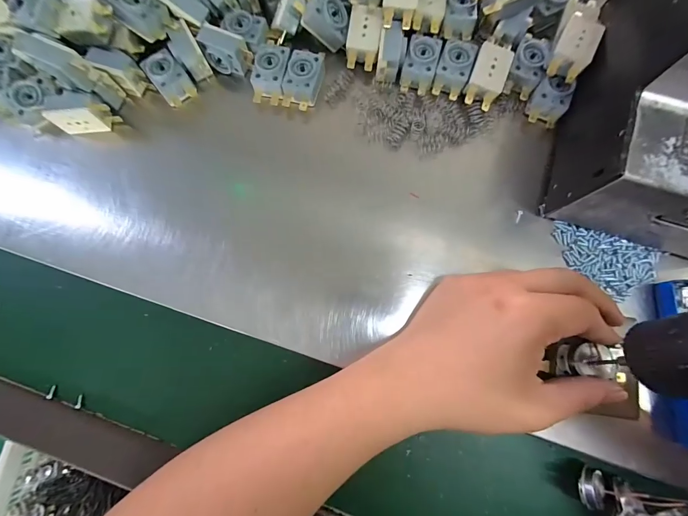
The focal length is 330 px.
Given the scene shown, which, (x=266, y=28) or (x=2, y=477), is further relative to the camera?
(x=2, y=477)

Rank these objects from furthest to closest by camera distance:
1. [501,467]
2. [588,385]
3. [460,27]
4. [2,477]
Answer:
1. [2,477]
2. [460,27]
3. [501,467]
4. [588,385]

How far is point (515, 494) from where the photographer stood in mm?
244

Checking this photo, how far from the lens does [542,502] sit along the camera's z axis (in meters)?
0.244

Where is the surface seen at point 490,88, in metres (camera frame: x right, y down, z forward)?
(0.117, -0.135, 0.259)

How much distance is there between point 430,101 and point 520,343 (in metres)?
0.206

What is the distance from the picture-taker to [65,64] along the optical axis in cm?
23.4

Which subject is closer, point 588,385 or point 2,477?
point 588,385

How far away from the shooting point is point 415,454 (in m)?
0.247

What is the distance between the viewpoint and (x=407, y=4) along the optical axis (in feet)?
0.843

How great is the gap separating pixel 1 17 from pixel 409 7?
34.2cm

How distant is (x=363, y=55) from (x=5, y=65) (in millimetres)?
306

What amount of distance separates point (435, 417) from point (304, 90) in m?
0.255

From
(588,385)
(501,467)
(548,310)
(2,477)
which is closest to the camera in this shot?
(548,310)

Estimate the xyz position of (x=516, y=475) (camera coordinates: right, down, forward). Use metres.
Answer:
(0.131, 0.165, 0.248)

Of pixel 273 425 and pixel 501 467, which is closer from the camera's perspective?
pixel 273 425

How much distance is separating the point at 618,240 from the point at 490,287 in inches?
5.54

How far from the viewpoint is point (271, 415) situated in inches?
8.38

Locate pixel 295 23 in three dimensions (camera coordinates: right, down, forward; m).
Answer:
(-0.041, -0.196, 0.272)

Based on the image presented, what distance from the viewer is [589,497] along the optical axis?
221mm

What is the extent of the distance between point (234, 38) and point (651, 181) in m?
0.306

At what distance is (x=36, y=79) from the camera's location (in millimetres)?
267

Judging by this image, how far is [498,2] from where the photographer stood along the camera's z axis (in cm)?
24.7
